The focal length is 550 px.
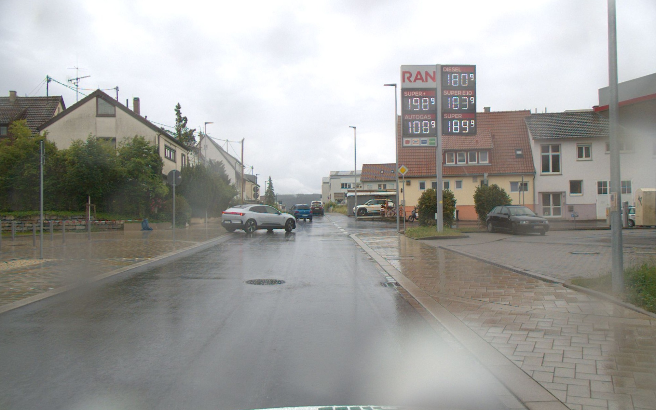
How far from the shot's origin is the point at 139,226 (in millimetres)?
36332

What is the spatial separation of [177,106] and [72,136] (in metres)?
18.7

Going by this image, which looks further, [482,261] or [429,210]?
[429,210]

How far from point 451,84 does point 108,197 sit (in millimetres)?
25486

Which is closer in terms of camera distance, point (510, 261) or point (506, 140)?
point (510, 261)

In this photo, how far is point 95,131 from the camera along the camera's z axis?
42115 mm

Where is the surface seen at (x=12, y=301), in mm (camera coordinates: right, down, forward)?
(-5021, 1484, 8639)

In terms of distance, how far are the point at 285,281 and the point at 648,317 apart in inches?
257

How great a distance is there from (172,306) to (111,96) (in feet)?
125

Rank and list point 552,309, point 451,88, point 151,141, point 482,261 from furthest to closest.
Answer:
point 151,141, point 451,88, point 482,261, point 552,309

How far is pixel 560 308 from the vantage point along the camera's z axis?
7.94 m

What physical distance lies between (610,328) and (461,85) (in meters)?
19.9

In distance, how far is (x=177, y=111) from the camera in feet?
196

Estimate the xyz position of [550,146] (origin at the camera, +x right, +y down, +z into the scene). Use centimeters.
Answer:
(1875, -451, 4760)

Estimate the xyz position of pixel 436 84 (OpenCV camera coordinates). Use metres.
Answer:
(4.72, -5.10, 25.27)

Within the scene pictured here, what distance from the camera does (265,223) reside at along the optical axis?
104 feet

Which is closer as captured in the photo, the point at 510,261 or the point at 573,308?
the point at 573,308

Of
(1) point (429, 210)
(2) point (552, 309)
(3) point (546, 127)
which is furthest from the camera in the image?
(3) point (546, 127)

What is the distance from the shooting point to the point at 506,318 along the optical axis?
734 centimetres

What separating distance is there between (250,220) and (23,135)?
18.2m

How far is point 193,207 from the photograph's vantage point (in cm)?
4366

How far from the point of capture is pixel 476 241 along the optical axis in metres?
21.6

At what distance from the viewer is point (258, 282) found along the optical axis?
11.2 m
